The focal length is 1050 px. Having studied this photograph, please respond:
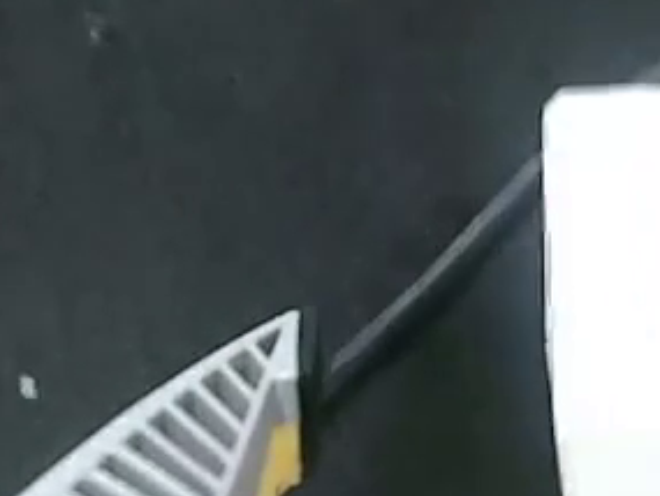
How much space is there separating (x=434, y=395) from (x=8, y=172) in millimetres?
68

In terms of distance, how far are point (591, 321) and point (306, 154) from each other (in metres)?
0.049

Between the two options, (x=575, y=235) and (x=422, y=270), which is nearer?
(x=575, y=235)

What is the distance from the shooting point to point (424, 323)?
147 millimetres

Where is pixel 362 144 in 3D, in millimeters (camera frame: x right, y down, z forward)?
(5, -15, 147)

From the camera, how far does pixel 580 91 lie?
14.4 cm

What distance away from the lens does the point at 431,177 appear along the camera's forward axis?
146mm

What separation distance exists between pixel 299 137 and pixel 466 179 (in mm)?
24

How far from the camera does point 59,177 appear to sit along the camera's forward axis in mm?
152

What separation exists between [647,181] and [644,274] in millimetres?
10

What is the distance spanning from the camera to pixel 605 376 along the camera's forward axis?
0.389 feet

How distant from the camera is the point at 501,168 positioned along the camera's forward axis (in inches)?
5.72

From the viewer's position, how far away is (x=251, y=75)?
14.8cm

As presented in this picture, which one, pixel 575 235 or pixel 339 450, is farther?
pixel 339 450

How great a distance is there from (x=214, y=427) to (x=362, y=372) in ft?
0.134

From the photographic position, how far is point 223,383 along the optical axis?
115 millimetres

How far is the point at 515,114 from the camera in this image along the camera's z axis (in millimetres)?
145

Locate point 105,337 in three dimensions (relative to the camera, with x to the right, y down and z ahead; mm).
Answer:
(-32, 13, 152)

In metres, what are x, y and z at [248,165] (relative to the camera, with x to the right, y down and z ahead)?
(-0.011, -0.012, 0.149)

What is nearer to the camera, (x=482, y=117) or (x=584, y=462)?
(x=584, y=462)

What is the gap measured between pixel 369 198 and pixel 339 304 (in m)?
0.016
